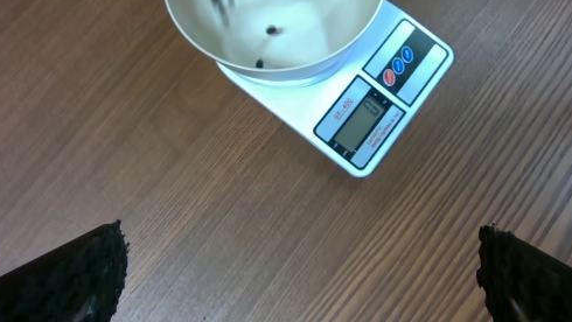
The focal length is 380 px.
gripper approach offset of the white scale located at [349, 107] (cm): 23
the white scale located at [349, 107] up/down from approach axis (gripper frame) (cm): 7 down
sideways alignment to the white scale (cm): 3 right
